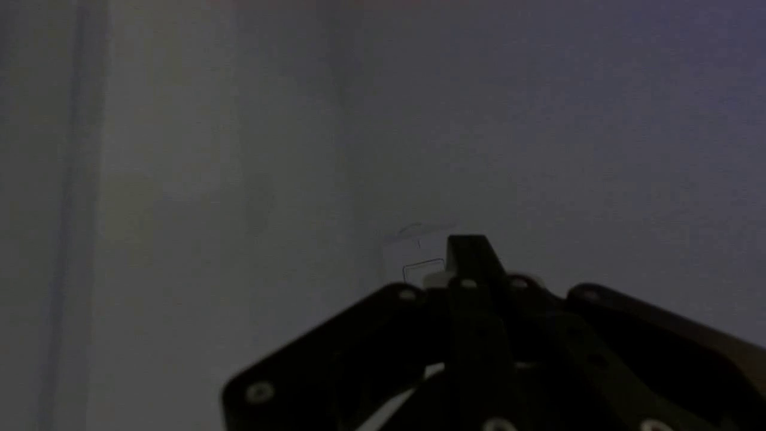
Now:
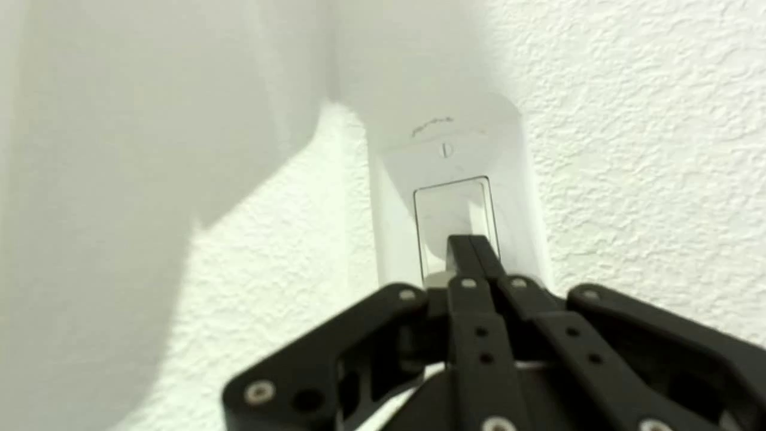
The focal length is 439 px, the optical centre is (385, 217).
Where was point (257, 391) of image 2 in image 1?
on the gripper
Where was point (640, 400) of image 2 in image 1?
on the gripper
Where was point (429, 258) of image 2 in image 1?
hidden
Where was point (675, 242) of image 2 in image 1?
hidden
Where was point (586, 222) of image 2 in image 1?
hidden
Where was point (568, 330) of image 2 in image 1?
on the gripper
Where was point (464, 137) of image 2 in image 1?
[427, 237]
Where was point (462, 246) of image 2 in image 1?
on the gripper
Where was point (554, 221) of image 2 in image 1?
hidden
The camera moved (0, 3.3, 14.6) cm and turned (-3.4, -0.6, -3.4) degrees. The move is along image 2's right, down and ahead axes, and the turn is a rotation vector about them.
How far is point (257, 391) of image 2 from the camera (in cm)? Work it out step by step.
Match in image 1: it moves with the camera, so can't triangulate
Depth ≈ 8.5 cm
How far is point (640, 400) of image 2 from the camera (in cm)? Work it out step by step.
Match in image 1: it moves with the camera, so can't triangulate
Depth ≈ 7.5 cm
